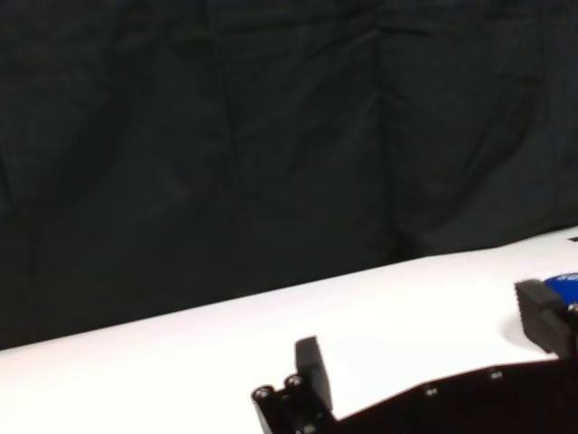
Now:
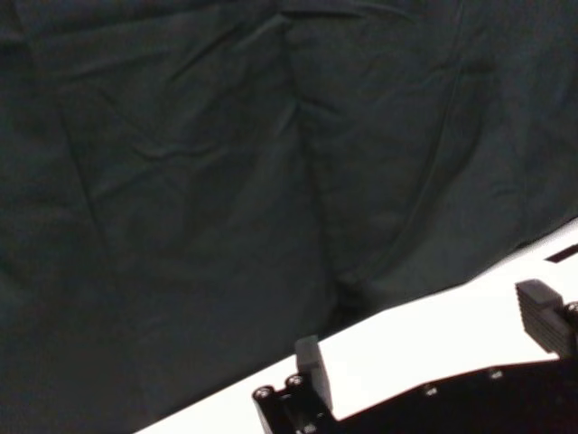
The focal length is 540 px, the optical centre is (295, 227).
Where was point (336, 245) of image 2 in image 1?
[397, 202]
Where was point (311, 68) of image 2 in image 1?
[393, 68]
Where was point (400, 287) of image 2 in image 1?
[443, 241]
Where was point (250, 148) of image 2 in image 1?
[341, 121]
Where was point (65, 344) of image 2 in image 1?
[205, 229]
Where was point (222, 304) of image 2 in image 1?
[306, 226]
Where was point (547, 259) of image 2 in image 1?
[570, 239]
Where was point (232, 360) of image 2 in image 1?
[308, 267]
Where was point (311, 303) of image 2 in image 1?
[371, 241]
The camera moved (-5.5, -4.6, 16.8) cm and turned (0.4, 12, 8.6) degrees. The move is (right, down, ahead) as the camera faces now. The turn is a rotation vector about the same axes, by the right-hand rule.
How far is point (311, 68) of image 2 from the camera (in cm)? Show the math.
Same point in image 1: (393, 68)
Lens distortion: small
With the camera's turn undone = (393, 68) rotated by (-0.4, -12, -8.6) degrees = (255, 70)
Shift in x = 255 - 311 = -56 px
Pixels from centre = 255 - 295 = -40 px
Depth = (focal length · move right - pixels from centre · move ahead) / shift = (540 · (-5.5) - (-40) · 16.8) / (-56) = (-2970 - (-672)) / (-56) = -2298 / (-56) = 41.0 cm
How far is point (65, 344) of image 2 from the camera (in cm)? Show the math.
Same point in image 1: (205, 229)
Lens distortion: small
With the camera's turn undone = (205, 229) rotated by (-0.4, -12, -8.6) degrees = (85, 256)
Shift in y = 256 - 344 = -88 px
Pixels from centre = 256 - 227 = 29 px
Depth = (focal length · move down - pixels from centre · move ahead) / shift = (540 · (-4.6) - 29 · 16.8) / (-88) = (-2484 - 487.2) / (-88) = -2971.2 / (-88) = 33.8 cm
